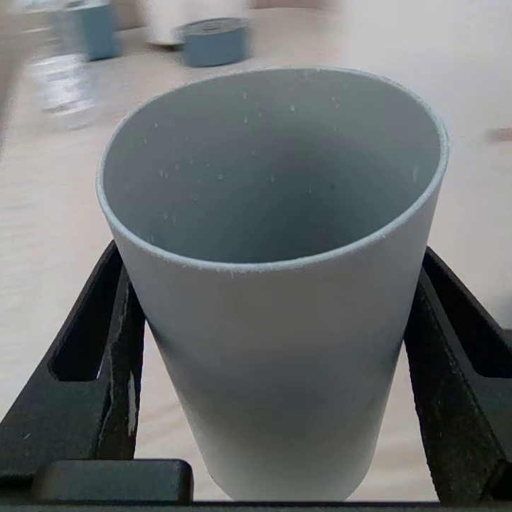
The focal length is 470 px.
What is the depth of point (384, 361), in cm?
9.4
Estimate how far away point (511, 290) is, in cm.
24.4
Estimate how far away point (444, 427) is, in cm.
8.2
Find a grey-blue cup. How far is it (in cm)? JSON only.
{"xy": [269, 180], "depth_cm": 12.7}
